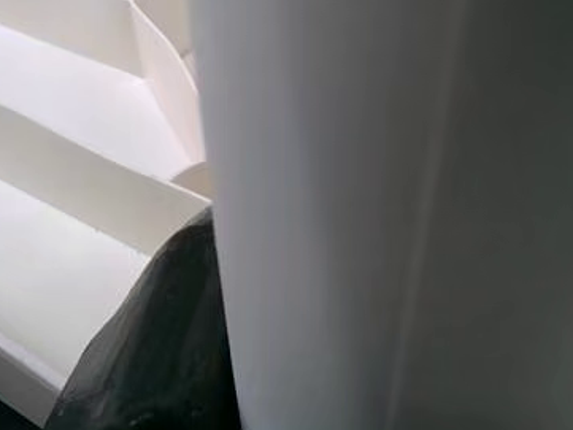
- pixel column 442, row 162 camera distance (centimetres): 4.8
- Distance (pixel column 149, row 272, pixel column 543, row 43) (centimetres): 4.5
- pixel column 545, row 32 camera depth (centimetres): 4.1
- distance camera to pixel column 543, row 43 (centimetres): 4.2
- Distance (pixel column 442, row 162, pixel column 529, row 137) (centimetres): 0.7
